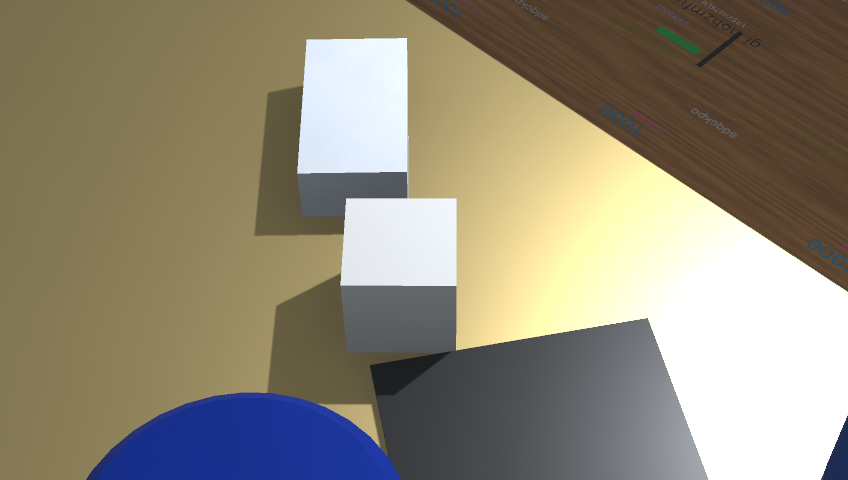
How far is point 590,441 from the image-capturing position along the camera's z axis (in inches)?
16.34

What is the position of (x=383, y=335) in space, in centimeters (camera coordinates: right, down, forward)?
(-1.3, 3.1, 43.3)

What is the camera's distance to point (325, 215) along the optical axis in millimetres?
478

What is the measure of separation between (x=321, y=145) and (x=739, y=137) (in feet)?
3.305

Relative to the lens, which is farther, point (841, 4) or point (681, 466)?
point (841, 4)

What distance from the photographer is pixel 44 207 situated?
48.3 centimetres

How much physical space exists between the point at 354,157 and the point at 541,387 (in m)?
0.104

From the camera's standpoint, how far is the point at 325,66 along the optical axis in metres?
0.495

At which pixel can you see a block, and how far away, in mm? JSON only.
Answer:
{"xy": [353, 123], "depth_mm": 476}

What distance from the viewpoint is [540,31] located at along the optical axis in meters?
1.515

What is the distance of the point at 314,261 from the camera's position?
0.465m

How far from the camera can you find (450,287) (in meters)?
0.413

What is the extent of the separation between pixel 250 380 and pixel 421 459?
0.063 meters

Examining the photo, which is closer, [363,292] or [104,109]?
[363,292]

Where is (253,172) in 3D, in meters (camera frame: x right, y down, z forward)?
(-0.062, -0.025, 0.492)

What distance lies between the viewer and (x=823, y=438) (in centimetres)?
41.8

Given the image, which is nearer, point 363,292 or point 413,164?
point 363,292

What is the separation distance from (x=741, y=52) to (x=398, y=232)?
3.736 feet
